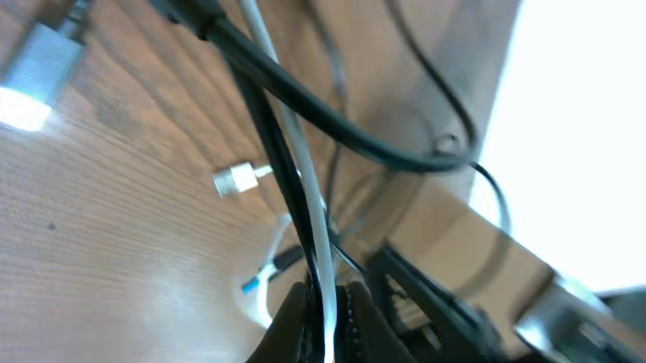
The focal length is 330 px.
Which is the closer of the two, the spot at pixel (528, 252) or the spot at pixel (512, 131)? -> The spot at pixel (512, 131), I think.
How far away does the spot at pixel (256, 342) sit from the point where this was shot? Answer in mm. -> 461 millimeters, roughly.
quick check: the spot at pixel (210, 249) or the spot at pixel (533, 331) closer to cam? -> The spot at pixel (533, 331), I think.
